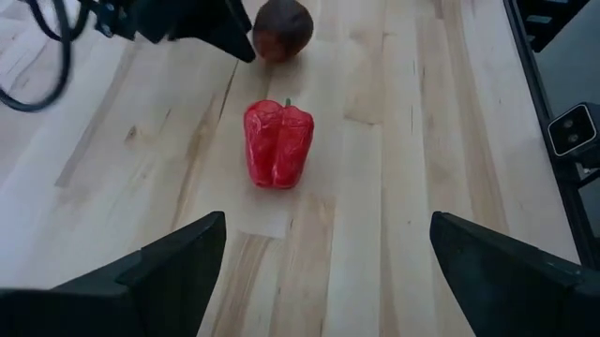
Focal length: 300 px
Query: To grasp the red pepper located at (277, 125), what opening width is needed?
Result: Approximately 5.4 cm
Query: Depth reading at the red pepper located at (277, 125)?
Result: Approximately 25.7 cm
